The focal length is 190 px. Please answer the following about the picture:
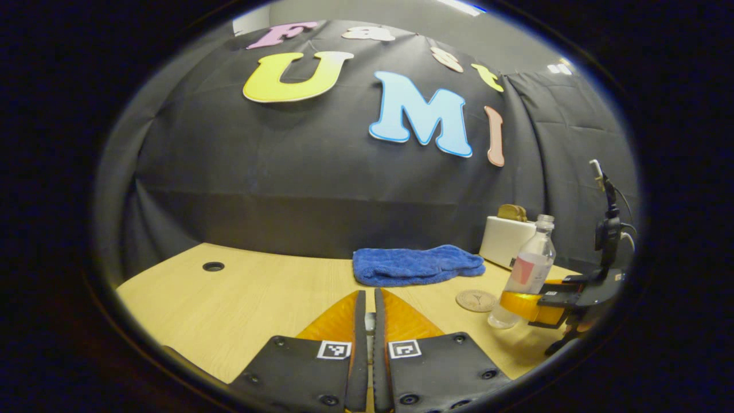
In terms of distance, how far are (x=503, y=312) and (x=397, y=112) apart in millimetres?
621

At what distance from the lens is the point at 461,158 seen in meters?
0.563

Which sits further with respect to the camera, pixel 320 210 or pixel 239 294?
pixel 320 210

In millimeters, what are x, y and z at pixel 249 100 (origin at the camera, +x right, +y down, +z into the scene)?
(-364, -391, 372)

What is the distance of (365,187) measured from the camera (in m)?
0.497

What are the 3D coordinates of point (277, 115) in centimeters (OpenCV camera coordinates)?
(-25.7, -31.5, 41.0)

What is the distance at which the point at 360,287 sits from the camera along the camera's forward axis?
357 mm

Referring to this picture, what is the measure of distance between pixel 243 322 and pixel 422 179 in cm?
57.8

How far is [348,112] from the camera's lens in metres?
0.459

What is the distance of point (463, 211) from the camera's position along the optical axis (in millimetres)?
590

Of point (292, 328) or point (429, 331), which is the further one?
point (292, 328)

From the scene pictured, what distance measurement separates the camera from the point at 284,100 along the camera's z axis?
400 mm

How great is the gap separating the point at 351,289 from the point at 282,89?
64.7cm

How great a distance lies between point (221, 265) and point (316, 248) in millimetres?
272

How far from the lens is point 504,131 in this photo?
2.036 feet

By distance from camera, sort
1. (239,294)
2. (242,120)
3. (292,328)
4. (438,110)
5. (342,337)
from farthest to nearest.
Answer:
1. (438,110)
2. (242,120)
3. (239,294)
4. (292,328)
5. (342,337)

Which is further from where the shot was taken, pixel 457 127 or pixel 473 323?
pixel 457 127

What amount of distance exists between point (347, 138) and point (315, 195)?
0.199 meters

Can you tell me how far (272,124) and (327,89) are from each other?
0.662 feet

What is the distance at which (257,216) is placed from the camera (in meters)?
0.438

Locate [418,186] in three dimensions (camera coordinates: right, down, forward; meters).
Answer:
(0.155, -0.091, 0.534)

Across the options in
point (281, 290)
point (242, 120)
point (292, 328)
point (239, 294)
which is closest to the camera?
point (292, 328)

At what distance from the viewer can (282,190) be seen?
44.5 centimetres
